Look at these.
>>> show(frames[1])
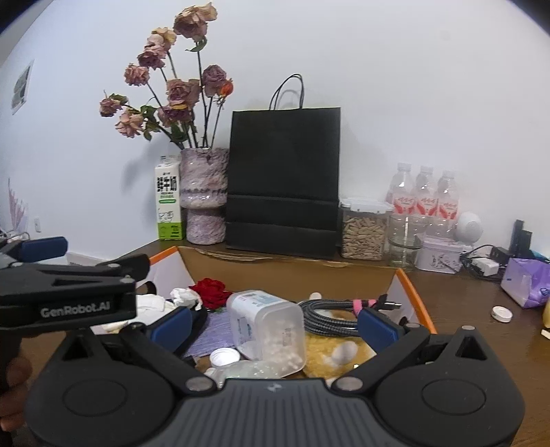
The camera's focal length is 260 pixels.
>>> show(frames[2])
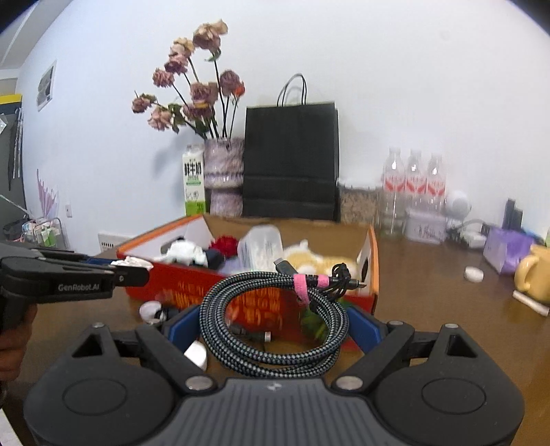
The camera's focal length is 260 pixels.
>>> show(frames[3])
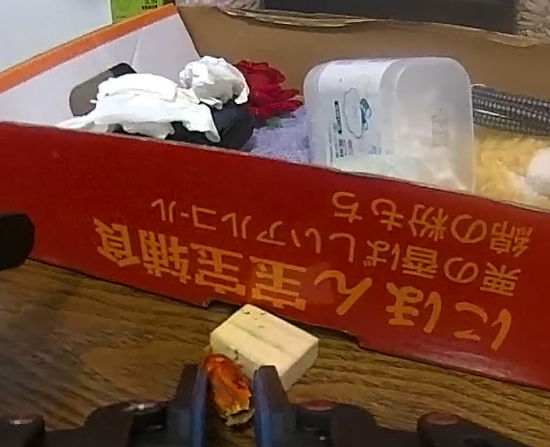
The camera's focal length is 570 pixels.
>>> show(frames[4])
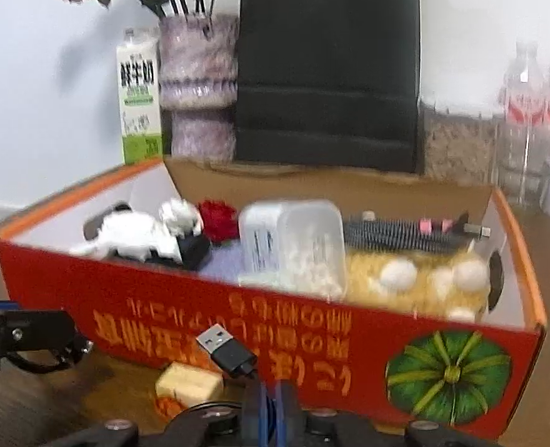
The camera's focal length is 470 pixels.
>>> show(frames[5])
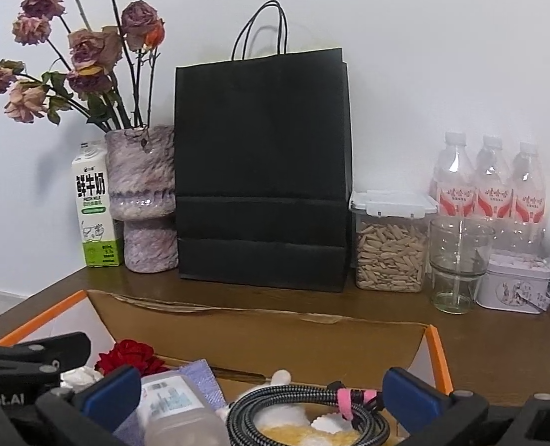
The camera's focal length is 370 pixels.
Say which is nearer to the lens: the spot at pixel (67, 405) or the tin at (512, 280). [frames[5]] spot at pixel (67, 405)
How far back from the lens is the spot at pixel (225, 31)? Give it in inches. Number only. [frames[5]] 23.1
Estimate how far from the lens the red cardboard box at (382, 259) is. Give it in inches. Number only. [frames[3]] 6.8
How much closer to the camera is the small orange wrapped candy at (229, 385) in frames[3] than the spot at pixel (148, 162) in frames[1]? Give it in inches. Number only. 22.7
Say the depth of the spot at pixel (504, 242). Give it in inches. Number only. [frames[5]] 18.9
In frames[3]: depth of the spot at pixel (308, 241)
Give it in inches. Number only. 7.1
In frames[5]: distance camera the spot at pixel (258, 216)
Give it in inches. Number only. 20.6
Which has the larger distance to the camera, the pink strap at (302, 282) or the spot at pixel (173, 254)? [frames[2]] spot at pixel (173, 254)
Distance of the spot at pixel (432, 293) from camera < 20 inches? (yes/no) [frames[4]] Yes.
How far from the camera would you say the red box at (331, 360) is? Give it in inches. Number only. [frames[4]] 8.5
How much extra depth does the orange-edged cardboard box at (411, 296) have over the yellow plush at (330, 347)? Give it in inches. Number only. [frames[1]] 2.0
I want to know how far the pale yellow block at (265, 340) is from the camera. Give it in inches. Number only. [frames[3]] 7.4
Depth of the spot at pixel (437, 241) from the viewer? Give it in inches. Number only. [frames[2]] 21.7
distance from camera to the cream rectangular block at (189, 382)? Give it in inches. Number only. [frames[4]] 9.2
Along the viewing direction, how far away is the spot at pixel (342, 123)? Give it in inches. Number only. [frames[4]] 24.8
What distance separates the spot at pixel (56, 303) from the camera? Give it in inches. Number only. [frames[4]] 10.7
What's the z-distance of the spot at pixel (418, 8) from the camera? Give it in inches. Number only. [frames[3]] 21.5
